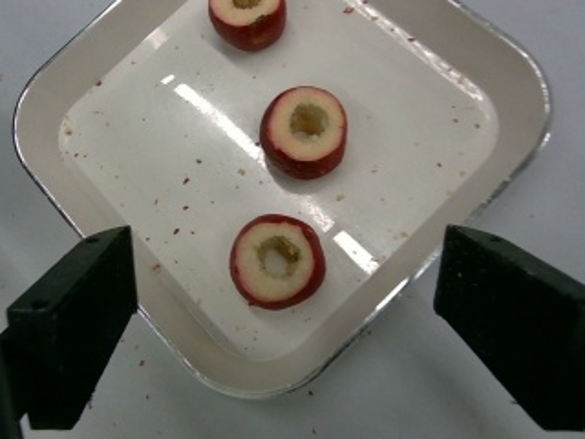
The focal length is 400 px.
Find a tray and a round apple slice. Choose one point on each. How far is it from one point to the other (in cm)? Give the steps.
Tray: pixel (143, 103), depth ≈ 16.3 cm
Round apple slice: pixel (275, 260), depth ≈ 14.3 cm
Gap across the image ≈ 8.2 cm
Depth gap = 16.3 − 14.3 = 2.0 cm
Straight-line distance = √(gap across the image² + depth gap²) = √(8.2² + 2.0²) = 8.4 cm
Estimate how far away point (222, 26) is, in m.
0.148
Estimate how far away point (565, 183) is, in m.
0.138
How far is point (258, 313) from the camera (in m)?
0.140
